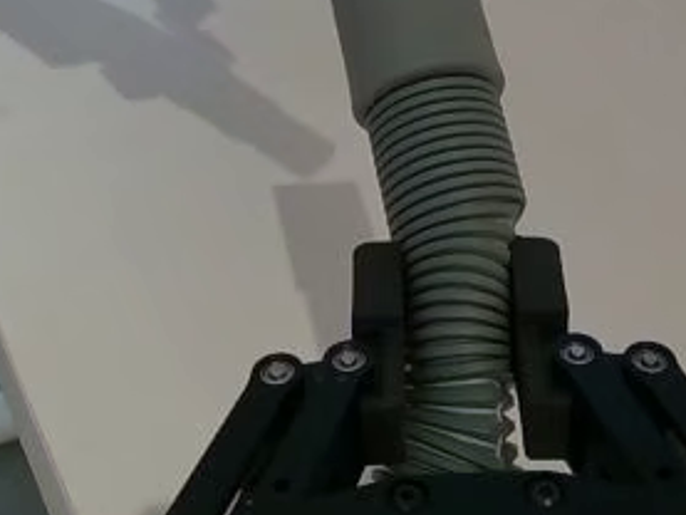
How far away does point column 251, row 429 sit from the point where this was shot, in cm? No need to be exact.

It's about 15 cm away.

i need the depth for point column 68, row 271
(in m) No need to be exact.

It's 0.30 m away.

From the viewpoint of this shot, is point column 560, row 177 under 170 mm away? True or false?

False

